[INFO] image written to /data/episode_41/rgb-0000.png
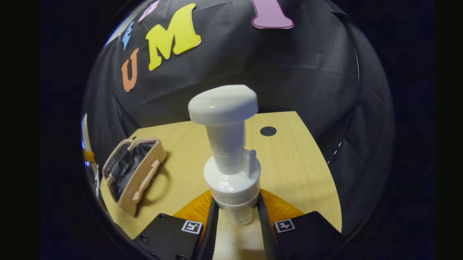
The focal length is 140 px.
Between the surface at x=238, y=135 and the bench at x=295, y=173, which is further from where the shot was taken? bench at x=295, y=173
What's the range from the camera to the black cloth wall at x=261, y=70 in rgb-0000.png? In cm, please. 49.6
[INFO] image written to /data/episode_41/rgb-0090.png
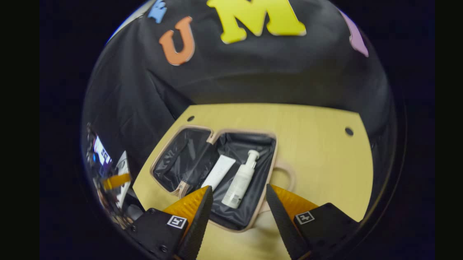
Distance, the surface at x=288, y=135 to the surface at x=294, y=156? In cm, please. 9.9
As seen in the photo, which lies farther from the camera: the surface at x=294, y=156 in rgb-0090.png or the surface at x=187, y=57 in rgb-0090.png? surface at x=187, y=57 in rgb-0090.png
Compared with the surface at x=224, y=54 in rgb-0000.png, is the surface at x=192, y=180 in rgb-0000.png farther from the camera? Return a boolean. false
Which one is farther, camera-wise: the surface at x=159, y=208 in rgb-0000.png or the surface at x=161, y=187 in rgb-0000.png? surface at x=161, y=187 in rgb-0000.png
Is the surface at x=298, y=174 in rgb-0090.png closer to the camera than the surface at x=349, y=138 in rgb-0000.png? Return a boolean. true
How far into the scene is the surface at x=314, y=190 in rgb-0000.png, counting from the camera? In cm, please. 22.8
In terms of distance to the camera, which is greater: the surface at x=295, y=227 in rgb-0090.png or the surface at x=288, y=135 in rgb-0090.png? surface at x=288, y=135 in rgb-0090.png
